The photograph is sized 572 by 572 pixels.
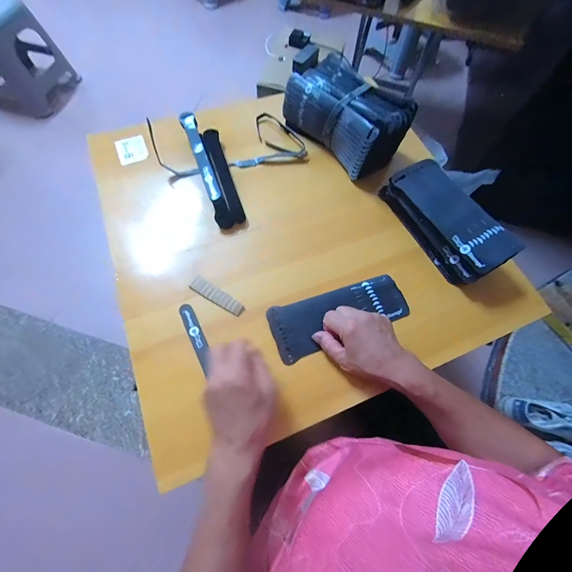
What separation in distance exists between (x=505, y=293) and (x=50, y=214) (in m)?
1.766

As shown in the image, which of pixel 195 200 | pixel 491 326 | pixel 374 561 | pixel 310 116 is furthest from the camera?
pixel 310 116

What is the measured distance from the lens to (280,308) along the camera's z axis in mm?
413

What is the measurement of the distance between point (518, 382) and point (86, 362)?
4.044ft

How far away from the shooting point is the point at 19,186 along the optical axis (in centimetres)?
128.2

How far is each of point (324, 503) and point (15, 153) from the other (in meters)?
1.814

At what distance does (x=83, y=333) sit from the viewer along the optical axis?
895mm

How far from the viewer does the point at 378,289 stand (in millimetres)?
429

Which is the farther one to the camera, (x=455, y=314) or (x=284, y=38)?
(x=284, y=38)

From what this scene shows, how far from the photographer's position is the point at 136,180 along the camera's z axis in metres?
0.498

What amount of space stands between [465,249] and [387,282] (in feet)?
0.381

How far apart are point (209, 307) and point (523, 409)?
815mm

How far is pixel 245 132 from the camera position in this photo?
1.824 ft

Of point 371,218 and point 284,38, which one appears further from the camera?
point 284,38

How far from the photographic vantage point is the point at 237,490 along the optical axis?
0.865 ft

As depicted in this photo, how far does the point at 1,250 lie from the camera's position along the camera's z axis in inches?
46.04

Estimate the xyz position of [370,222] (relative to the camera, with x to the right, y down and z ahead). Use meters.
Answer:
(0.147, -0.111, 0.503)

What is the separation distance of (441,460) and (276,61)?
4.620 feet

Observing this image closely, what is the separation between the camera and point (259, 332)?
397mm

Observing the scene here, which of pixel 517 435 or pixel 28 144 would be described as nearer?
pixel 517 435

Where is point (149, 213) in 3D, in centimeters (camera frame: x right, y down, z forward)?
(-22.1, -11.8, 46.7)

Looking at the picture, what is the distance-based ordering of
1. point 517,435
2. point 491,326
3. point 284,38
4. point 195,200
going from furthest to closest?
point 284,38, point 195,200, point 491,326, point 517,435

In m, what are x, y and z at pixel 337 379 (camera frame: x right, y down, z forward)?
(0.068, 0.125, 0.384)
